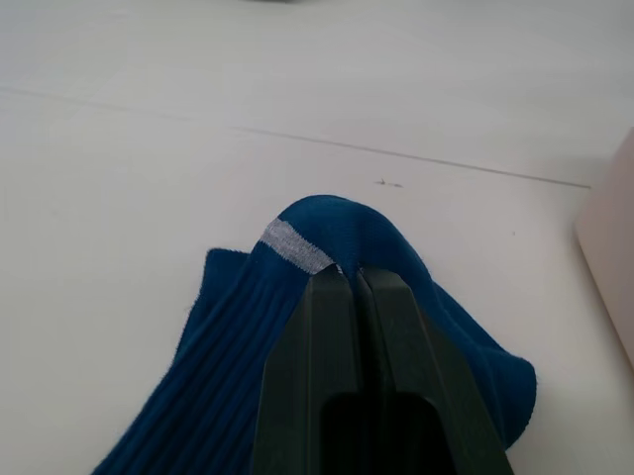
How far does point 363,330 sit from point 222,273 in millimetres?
55 millimetres.

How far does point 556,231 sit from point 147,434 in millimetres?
155 millimetres.

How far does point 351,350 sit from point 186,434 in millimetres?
43 millimetres.

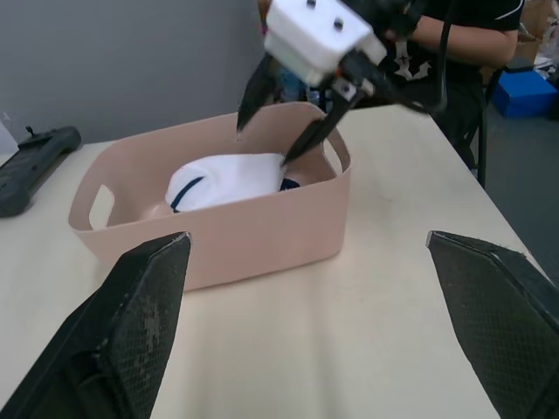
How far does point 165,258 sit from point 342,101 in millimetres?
178 millimetres.

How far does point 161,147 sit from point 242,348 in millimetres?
240 millimetres.

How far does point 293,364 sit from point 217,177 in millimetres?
184 millimetres.

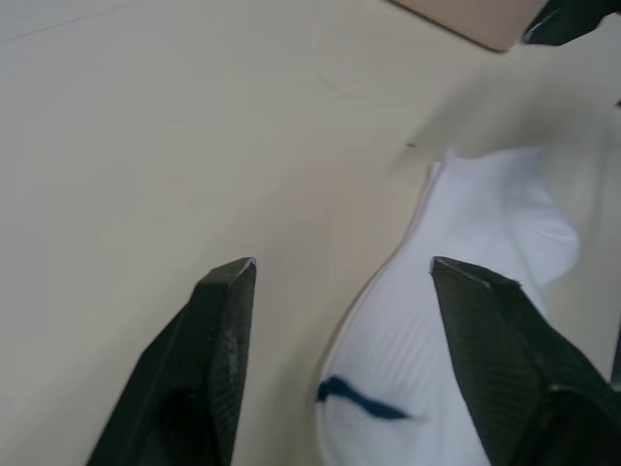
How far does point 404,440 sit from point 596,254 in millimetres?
182 millimetres.

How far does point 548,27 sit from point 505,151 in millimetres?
121 millimetres.

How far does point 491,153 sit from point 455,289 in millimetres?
225 millimetres.

